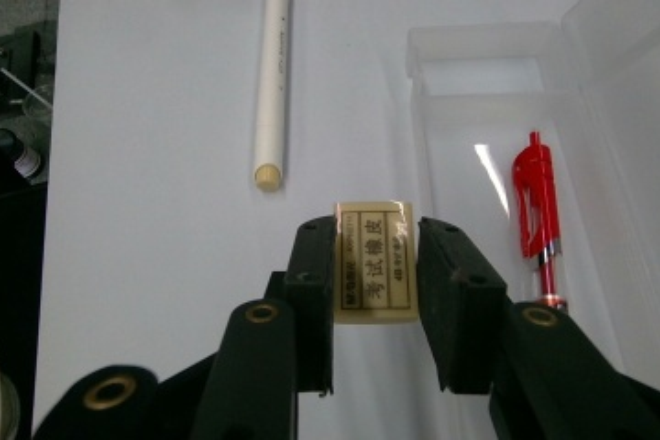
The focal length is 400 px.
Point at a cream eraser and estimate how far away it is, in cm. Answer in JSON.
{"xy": [376, 292], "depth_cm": 8.5}
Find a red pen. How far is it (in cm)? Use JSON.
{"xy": [532, 164], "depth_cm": 16.8}
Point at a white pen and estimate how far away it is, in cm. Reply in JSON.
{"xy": [270, 98], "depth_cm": 19.0}
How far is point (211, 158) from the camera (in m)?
0.192
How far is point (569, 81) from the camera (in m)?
0.191
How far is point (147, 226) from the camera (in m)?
0.179
